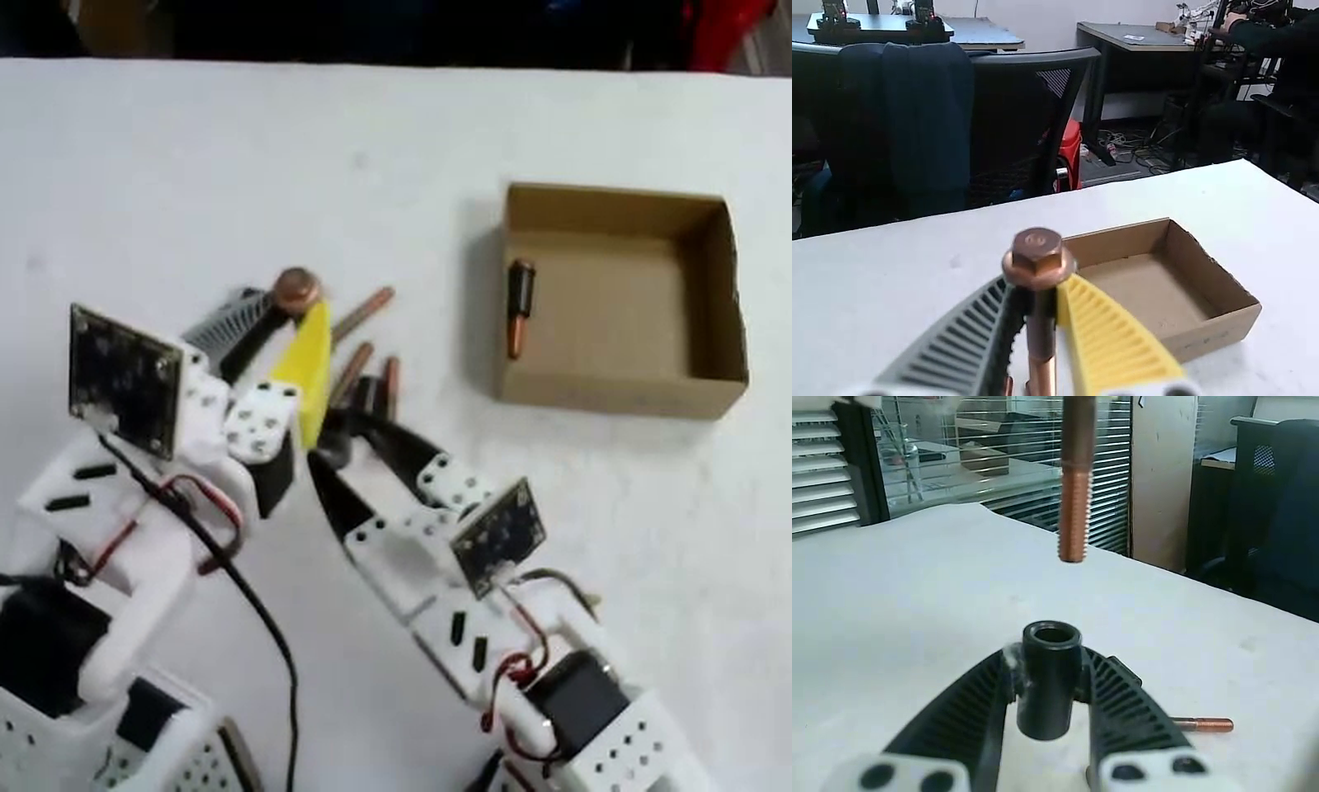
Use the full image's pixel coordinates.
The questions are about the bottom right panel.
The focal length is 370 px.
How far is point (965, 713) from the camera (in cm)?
9.4
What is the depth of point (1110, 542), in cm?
121.0
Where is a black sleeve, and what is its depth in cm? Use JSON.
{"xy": [1050, 686], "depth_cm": 11.5}
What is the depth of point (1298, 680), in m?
0.320
